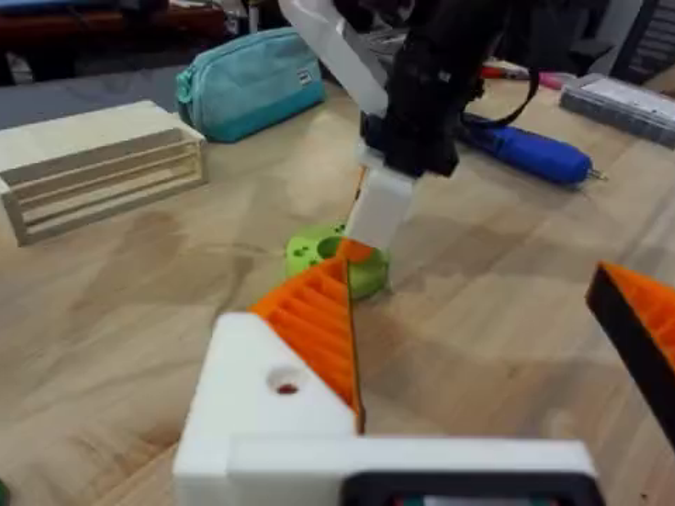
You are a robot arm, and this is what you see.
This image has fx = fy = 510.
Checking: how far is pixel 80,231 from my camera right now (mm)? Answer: 459 mm.
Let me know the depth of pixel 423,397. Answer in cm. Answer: 34.8 cm.
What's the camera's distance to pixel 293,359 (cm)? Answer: 15.2 cm.
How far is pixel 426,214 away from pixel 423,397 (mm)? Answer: 233 mm.
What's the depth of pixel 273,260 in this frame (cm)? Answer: 45.0 cm.
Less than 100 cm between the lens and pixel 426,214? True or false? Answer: True.
